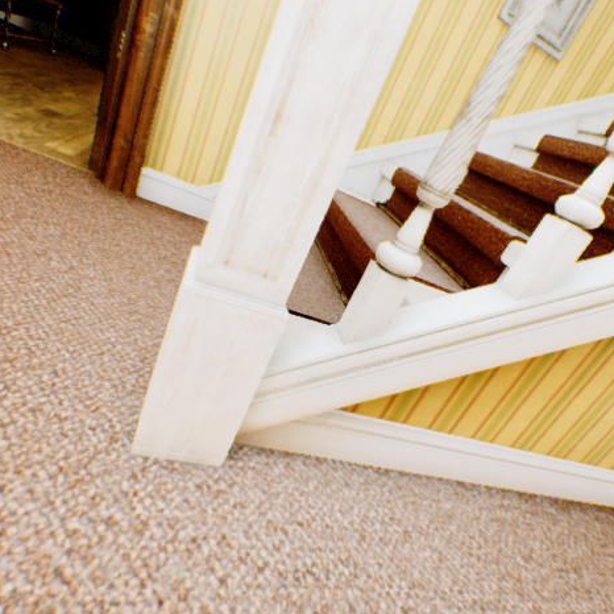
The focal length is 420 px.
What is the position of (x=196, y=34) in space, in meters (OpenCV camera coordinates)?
(-0.50, -1.26, 2.05)

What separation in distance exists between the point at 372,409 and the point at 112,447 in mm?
618

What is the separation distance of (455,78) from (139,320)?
206 cm

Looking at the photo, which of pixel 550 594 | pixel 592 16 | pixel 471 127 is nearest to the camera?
pixel 471 127

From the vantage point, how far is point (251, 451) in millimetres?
1065

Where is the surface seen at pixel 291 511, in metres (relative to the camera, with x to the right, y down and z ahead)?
(-0.03, 0.47, 0.95)

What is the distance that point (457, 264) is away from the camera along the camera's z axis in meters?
1.54

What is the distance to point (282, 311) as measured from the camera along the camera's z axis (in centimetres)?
82

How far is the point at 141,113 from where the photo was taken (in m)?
2.10

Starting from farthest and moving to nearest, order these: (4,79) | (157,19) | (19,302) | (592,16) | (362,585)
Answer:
(4,79) → (592,16) → (157,19) → (19,302) → (362,585)

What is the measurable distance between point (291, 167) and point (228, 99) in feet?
5.69

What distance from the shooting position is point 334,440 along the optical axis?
112cm

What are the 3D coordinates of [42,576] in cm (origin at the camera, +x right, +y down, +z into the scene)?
(-41, 42, 67)

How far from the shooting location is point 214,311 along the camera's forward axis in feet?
2.60

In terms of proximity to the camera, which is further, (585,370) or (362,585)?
(585,370)

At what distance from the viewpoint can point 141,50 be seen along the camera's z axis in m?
2.02

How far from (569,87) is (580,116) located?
19 centimetres

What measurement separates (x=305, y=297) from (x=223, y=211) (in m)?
0.72

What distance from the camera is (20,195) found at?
1.79m

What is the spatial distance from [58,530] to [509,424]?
1.14m

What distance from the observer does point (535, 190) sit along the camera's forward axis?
169cm

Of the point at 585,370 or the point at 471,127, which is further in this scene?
the point at 585,370

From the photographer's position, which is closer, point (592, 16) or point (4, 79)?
point (592, 16)
